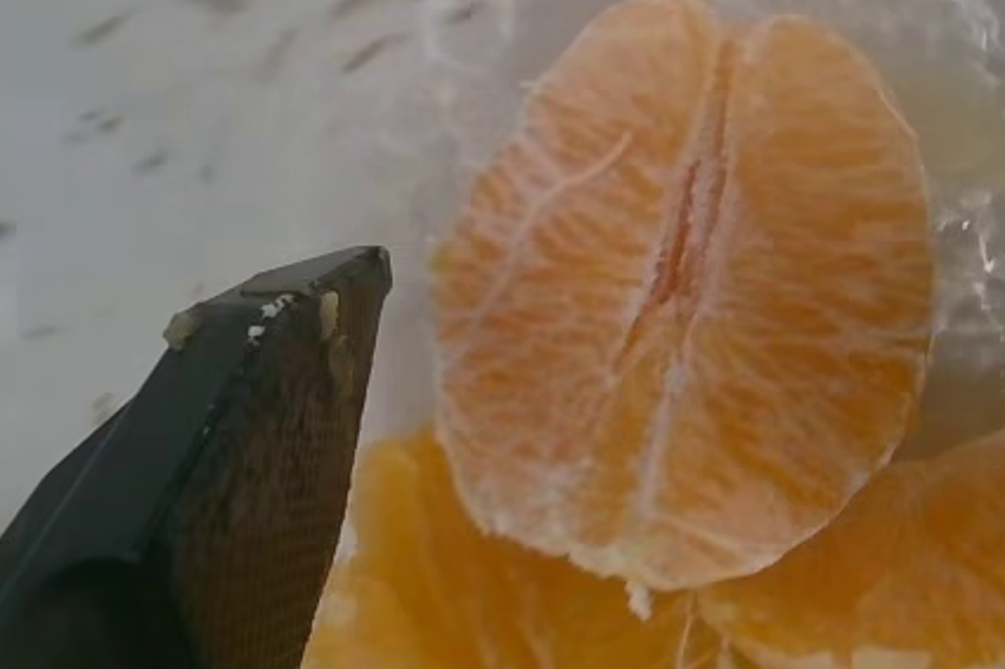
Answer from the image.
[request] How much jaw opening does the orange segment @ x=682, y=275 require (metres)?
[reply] 0.05 metres
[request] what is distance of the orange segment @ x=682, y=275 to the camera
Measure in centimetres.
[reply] 10 centimetres
